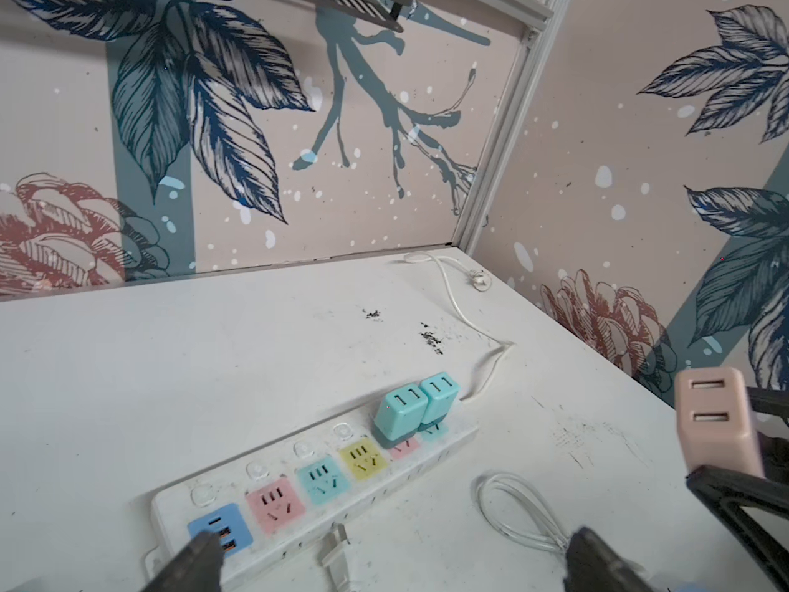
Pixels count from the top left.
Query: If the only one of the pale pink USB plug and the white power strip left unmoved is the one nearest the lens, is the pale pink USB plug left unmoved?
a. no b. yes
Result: b.
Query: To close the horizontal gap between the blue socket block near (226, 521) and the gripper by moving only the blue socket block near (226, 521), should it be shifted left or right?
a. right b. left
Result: a.
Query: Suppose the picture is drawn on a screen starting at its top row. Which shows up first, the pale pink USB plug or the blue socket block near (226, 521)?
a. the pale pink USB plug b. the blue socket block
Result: a.
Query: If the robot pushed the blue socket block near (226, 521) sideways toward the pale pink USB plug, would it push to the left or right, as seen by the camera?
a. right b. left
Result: a.
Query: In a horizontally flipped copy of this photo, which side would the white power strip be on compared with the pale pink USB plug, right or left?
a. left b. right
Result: b.
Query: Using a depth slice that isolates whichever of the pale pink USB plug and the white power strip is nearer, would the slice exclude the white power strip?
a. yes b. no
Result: a.
